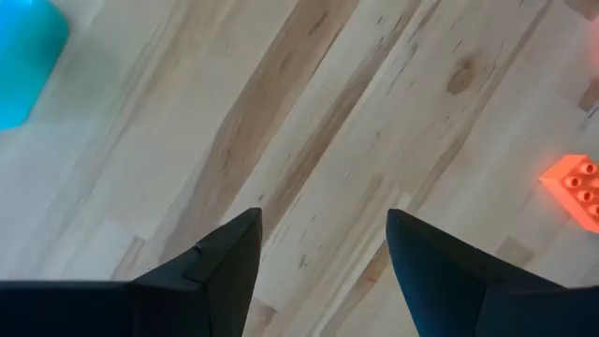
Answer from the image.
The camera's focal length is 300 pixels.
To close the horizontal gap between the orange-red studded block located at column 571, row 179 and the gripper by moving only the orange-red studded block located at column 571, row 179, should it be shifted left or right? Return JSON.
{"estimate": "left"}
If one arm comes in from the left edge of the photo and another from the right, which arm is farther from the teal bin located at column 34, row 26, left or right? Return JSON.
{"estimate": "right"}
